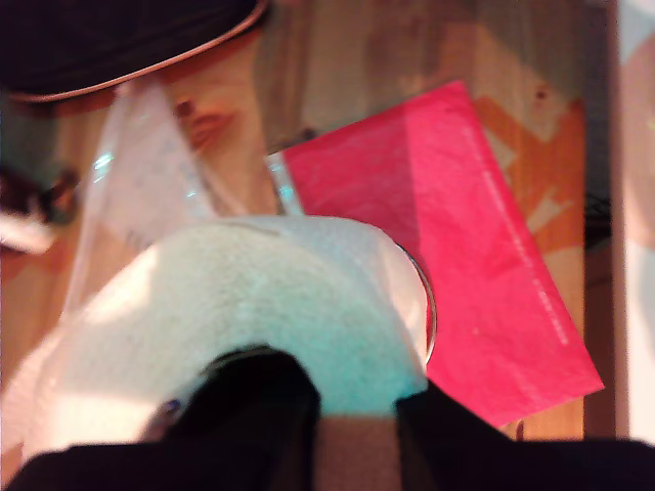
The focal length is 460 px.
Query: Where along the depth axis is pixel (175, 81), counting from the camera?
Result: around 40.8 cm
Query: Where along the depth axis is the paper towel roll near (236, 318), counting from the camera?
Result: around 9.7 cm
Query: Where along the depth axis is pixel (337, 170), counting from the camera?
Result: around 38.2 cm
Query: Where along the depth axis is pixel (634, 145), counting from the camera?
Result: around 36.5 cm
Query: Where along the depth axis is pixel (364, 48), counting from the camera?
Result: around 40.0 cm
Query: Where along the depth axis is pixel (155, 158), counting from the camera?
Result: around 39.7 cm
